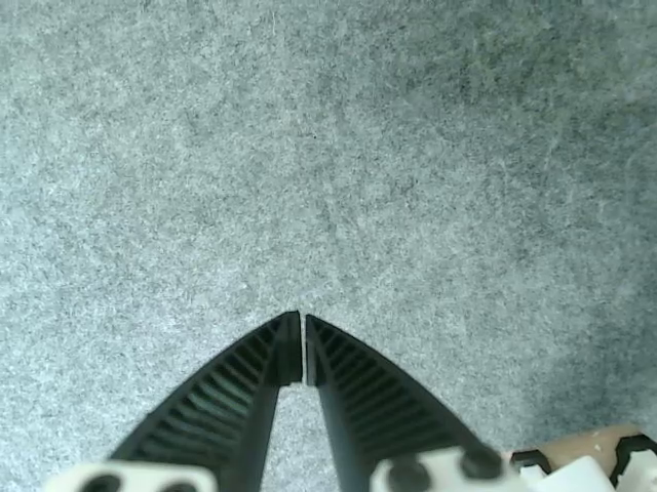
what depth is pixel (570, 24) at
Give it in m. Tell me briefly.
0.205m or so.
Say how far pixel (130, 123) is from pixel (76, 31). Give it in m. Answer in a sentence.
It's about 0.053m.
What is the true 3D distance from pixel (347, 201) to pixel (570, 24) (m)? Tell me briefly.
About 0.127m.
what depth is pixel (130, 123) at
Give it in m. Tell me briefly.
Roughly 0.245m from the viewpoint.
